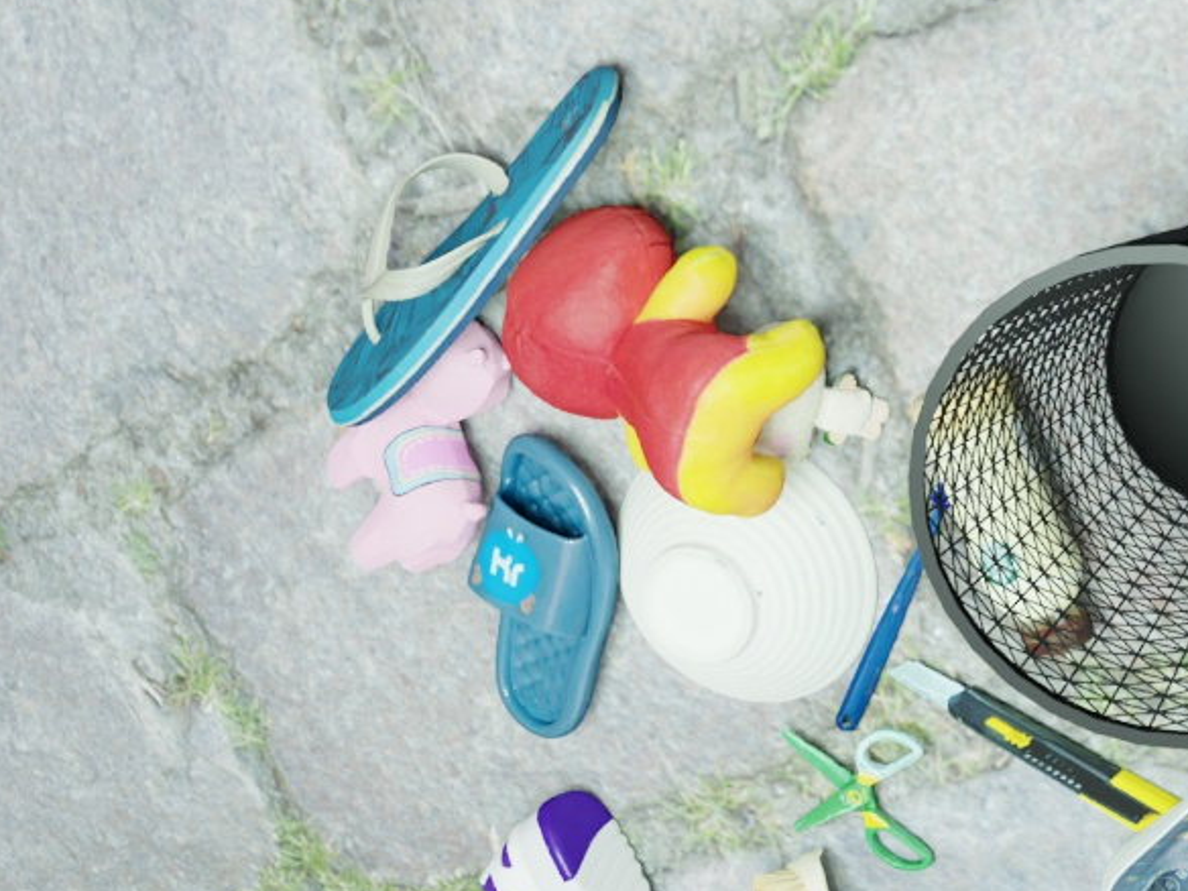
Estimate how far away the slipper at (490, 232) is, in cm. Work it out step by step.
Edge pixels: (603, 64), (336, 426)
Actual size across the view: about 26.5 cm
Apparent size = sqrt((603 - 336)^2 + (426 - 64)^2) = 450 px
Focal length: about 1870 px
Depth = focal length * actual size / apparent size = 1870 * 26.5 / 450 = 110.1 cm
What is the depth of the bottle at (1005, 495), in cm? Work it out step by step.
Edge pixels: (948, 389), (1057, 655)
Actual size across the view: about 15.9 cm
Apparent size = sqrt((1057 - 948)^2 + (655 - 389)^2) = 287 px
Depth = focal length * actual size / apparent size = 1870 * 15.9 / 287 = 103.6 cm
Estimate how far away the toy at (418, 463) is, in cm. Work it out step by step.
Edge pixels: (467, 325), (465, 550)
Actual size across the view: about 14.2 cm
Apparent size = sqrt((467 - 465)^2 + (550 - 325)^2) = 225 px
Depth = focal length * actual size / apparent size = 1870 * 14.2 / 225 = 118.0 cm
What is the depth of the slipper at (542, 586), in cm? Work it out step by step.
Edge pixels: (579, 465), (509, 715)
Actual size across the view: about 16.4 cm
Apparent size = sqrt((579 - 509)^2 + (715 - 465)^2) = 260 px
Depth = focal length * actual size / apparent size = 1870 * 16.4 / 260 = 118.0 cm
